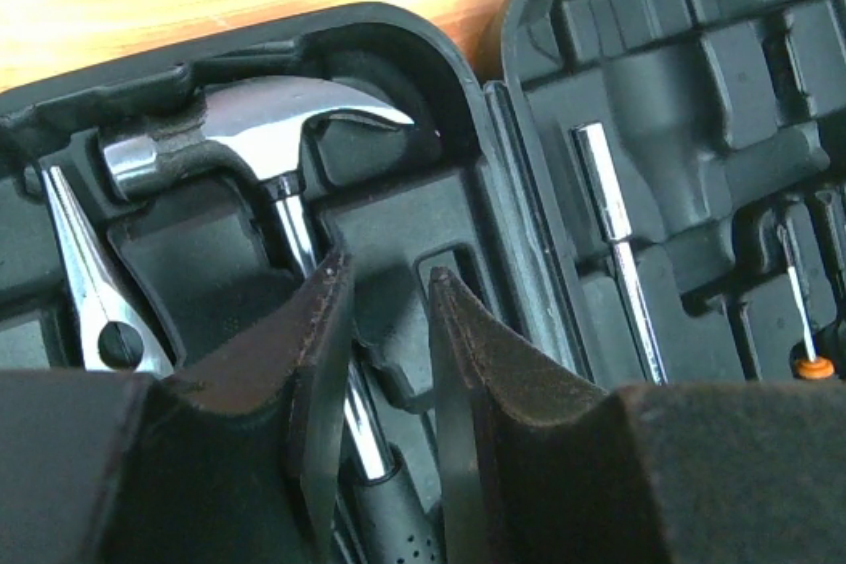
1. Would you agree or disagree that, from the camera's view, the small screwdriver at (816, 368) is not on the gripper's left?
agree
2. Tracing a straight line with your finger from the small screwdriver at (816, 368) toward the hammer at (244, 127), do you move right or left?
left
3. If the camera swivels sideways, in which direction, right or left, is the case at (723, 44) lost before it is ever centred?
left
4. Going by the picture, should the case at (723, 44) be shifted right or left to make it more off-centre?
right
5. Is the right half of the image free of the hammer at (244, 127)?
yes
